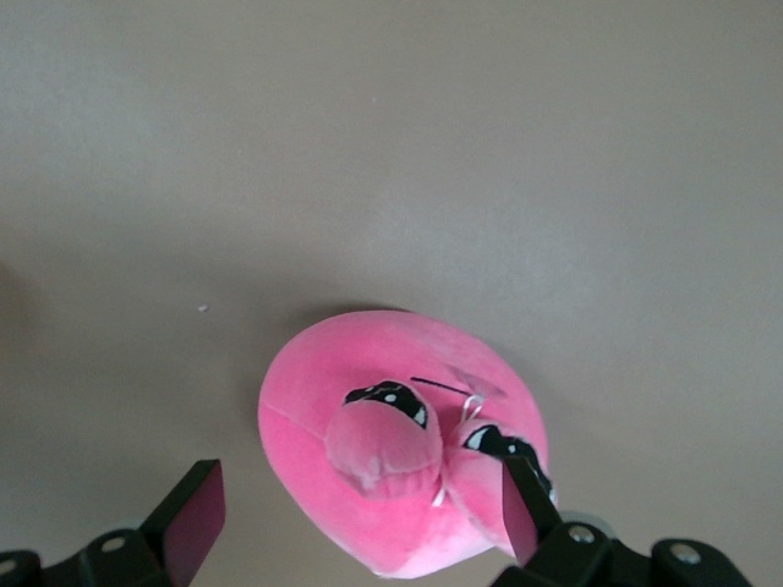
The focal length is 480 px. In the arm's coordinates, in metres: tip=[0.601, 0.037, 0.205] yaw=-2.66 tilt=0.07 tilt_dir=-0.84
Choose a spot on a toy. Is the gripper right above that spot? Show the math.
Toy: pixel (393, 415)
Where the gripper would land: (366, 450)
Error right in the picture: about 0.010 m
Error up in the picture: about 0.011 m
Picture right, in the arm's axes = (cos(yaw), sin(yaw)) = (cos(-2.66), sin(-2.66)) = (-0.886, -0.463)
Picture up, in the arm's axes = (-sin(yaw), cos(yaw)) = (0.463, -0.886)
Move = error right * picture right + error up * picture up = 0.010 * (-0.886, -0.463) + 0.011 * (0.463, -0.886) = (-0.004, -0.014) m
New position = tip + move = (0.601, 0.037) + (-0.004, -0.014) = (0.597, 0.023) m
Length of the move = sqrt((-0.004)^2 + (-0.014)^2) = 0.015 m
Lined up (within 0.02 m)? 0.015 < 0.02, so yes
